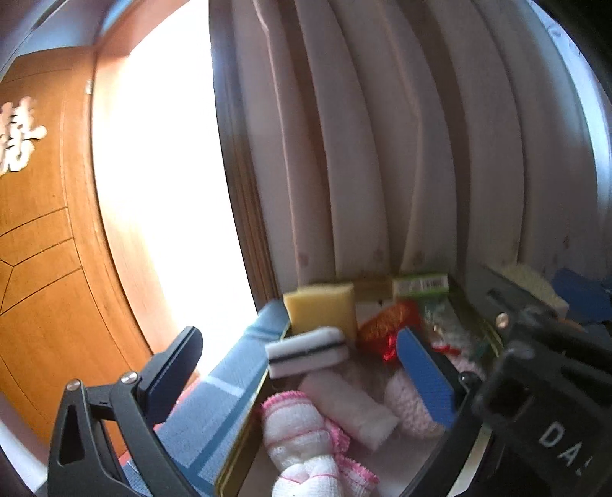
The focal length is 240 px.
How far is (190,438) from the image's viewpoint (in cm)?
14.6

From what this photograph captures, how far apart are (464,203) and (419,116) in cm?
12.7

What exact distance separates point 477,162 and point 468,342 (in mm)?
211

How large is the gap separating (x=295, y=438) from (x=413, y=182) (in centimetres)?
28.2

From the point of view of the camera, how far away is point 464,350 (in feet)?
0.51

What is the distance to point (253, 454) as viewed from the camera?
11.8 cm

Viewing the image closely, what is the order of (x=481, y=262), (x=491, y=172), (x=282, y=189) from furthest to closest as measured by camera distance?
(x=282, y=189) → (x=481, y=262) → (x=491, y=172)

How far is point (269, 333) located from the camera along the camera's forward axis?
1.015 ft

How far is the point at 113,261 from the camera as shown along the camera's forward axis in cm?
73.7

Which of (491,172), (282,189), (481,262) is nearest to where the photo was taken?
(491,172)

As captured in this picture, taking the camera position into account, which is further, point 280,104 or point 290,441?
point 280,104

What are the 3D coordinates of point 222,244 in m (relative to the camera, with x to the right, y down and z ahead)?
(-0.215, -0.044, 0.624)

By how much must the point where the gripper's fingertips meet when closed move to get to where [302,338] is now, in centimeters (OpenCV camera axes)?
(0.2, 2.4, 4.0)

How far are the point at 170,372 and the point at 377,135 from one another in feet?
0.99

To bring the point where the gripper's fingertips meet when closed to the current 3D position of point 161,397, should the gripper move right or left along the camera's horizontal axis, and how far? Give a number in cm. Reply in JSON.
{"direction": "left", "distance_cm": 4.9}

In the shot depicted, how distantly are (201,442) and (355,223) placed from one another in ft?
0.96

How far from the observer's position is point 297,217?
29.9cm

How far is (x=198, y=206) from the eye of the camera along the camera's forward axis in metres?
0.61

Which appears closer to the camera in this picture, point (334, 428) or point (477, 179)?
point (334, 428)

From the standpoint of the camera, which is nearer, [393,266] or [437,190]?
[437,190]

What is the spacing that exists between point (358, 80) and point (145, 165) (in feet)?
3.01

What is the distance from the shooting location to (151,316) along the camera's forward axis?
0.91m

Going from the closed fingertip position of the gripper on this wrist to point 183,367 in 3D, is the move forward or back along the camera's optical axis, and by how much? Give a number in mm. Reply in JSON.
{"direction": "back", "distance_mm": 50}

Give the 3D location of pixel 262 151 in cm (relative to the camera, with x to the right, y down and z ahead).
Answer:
(-6.0, -17.3, 34.1)

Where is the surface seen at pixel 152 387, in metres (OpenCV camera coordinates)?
(-0.050, 0.043, 0.059)

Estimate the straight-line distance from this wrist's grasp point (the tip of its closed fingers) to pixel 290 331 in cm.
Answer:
10.8

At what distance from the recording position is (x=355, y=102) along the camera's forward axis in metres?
0.22
